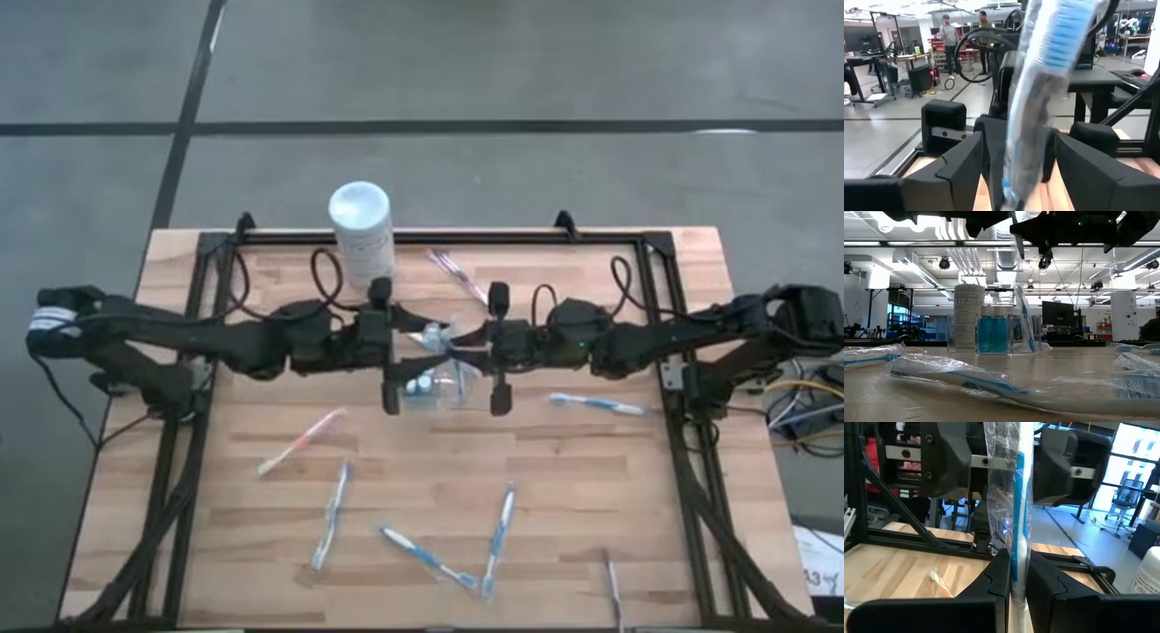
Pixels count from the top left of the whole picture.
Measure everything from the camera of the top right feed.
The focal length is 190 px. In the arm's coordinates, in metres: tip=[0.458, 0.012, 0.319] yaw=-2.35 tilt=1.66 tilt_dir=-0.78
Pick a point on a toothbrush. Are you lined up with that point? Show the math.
Toothbrush: at (1041, 88)
Going straight down, the gripper lands at: (1020, 176)
Gap right in the image ≈ 0.011 m
Gap up in the image ≈ -0.008 m, ignoring height (the point only appears above the landing spot because of the viewpoint)
Image right, in the arm's axes = (cos(yaw), sin(yaw)) = (cos(-2.35), sin(-2.35)) = (-0.703, -0.711)
Image up, in the arm's axes = (-sin(yaw), cos(yaw)) = (0.711, -0.703)
Move = gap right × image right + gap up × image up = 0.011 × (-0.703, -0.711) + (-0.008) × (0.711, -0.703) = (-0.013, -0.002) m
Target = tip + move = (0.458, 0.012) + (-0.013, -0.002) = (0.445, 0.010) m
Distance to move = √((-0.013)² + (-0.002)²) = 0.013 m
Lined up (within 0.02 m)? 0.013 < 0.02, so yes
